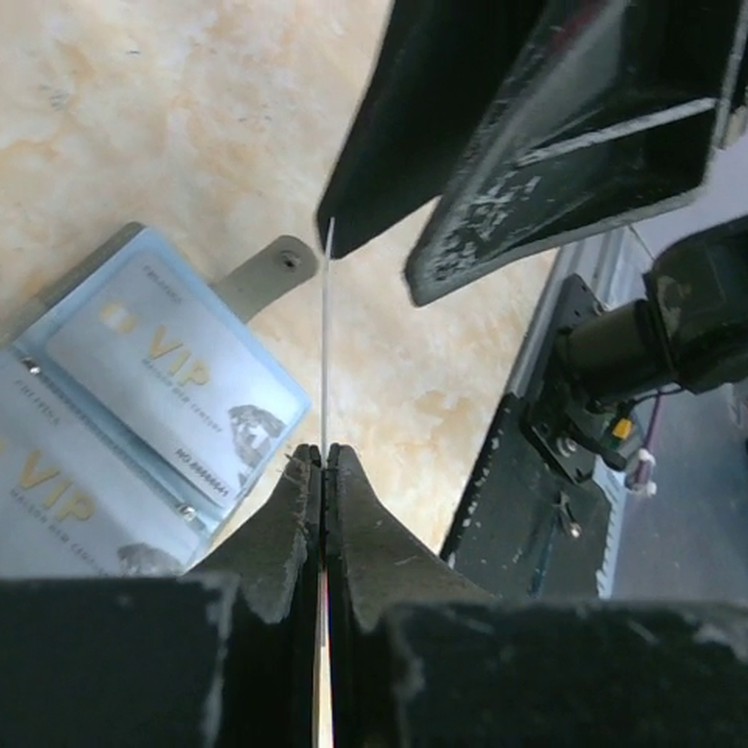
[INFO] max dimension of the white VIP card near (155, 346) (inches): 3.5
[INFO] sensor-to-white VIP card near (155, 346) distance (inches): 9.5
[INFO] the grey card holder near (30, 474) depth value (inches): 7.8
